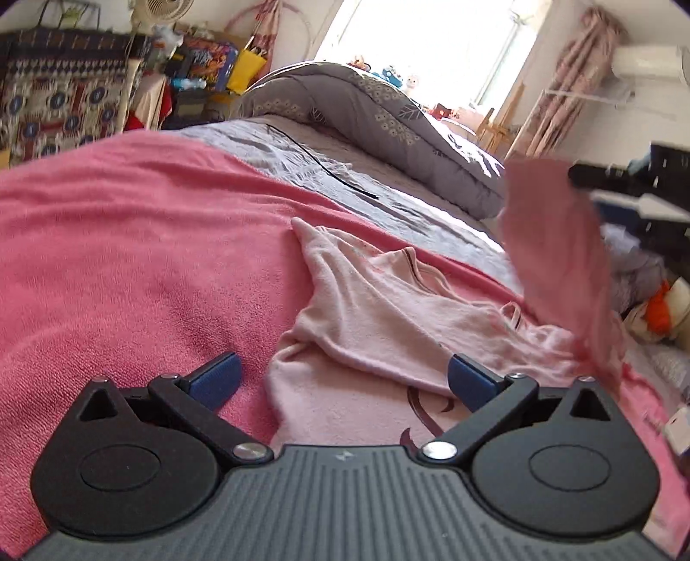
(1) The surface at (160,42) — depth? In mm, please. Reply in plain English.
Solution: Seen from the camera, the surface at (160,42) lies at a depth of 1043 mm.
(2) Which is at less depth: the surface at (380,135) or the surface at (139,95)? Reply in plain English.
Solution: In the comparison between the surface at (380,135) and the surface at (139,95), the closer to the camera is the surface at (380,135).
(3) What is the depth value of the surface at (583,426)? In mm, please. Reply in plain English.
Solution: In camera coordinates, the surface at (583,426) has a depth of 56 mm.
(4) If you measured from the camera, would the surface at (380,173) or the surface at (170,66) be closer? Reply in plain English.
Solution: When the surface at (380,173) and the surface at (170,66) are compared by distance to the camera, the closer is the surface at (380,173).
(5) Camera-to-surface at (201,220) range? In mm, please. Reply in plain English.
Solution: The depth at the surface at (201,220) is 223 mm.
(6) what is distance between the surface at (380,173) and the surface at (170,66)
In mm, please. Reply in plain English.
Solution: The 3D distance between the surface at (380,173) and the surface at (170,66) comes to 1290 mm.
